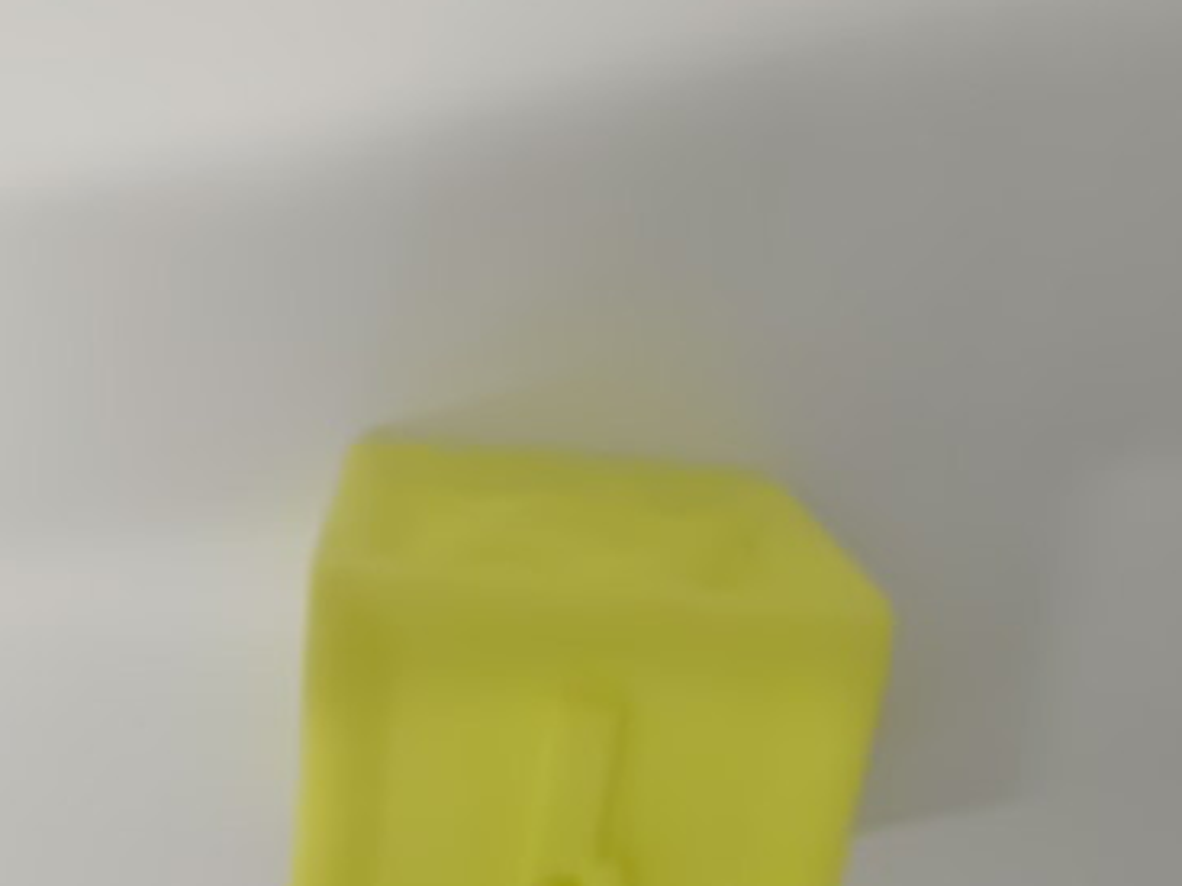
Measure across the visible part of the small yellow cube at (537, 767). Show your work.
Actual span ≈ 5.2 cm
Endpoints: (306, 744), (851, 800)
Span in the image = √((851 - 306)² + (800 - 744)²) = 548 px
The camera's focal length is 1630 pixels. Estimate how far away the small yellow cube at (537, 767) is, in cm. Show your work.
Depth = focal length × actual span / span in the image = 1630 × 5.2 / 548 = 15.5 cm
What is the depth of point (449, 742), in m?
0.155
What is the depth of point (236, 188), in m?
0.191
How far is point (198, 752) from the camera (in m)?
0.212
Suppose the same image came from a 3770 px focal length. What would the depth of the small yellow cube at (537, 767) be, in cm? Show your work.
Depth = focal length × actual span / span in the image = 3770 × 5.2 / 548 = 35.8 cm
